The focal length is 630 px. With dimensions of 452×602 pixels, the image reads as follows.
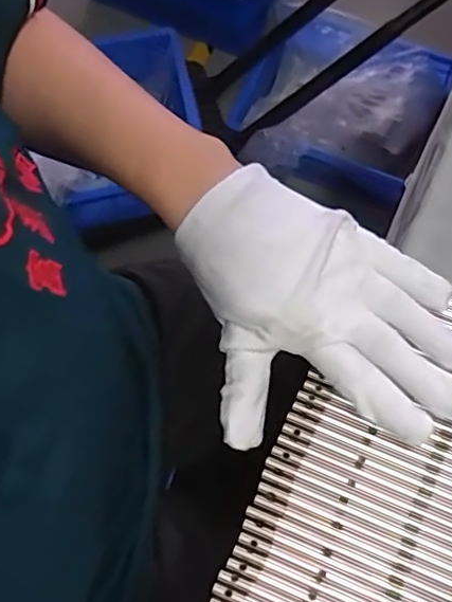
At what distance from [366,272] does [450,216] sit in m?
0.076

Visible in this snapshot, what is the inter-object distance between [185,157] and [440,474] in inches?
8.13

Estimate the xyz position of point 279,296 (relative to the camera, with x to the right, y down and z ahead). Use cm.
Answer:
(2.8, -0.3, 31.4)

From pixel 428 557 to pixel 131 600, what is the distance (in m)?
0.250

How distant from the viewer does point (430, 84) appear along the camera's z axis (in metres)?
1.105

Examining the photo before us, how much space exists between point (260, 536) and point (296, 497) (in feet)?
0.080

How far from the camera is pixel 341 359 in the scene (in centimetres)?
31.4

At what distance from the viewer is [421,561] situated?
30.0 cm

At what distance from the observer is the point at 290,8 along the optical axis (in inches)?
41.32

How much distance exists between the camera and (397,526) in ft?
1.002

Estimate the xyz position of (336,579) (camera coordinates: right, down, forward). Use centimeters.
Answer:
(5.3, 12.9, 30.0)

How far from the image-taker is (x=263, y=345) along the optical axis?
0.324 meters

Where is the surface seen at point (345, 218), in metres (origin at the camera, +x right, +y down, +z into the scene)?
(0.066, -0.046, 0.338)

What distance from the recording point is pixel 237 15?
3.620ft

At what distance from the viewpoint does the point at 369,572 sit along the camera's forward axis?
0.985 ft

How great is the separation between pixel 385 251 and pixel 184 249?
10.6 cm

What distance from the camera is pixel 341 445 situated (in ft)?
1.044
